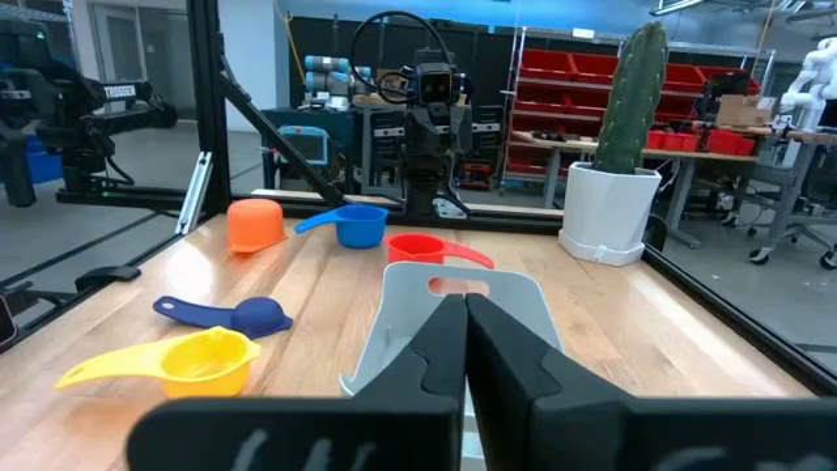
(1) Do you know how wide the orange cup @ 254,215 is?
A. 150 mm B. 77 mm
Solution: B
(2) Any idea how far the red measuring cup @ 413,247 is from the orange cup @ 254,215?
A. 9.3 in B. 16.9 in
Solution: A
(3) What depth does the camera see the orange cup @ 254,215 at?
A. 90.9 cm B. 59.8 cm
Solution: B
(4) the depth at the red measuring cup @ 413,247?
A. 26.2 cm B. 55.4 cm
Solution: B
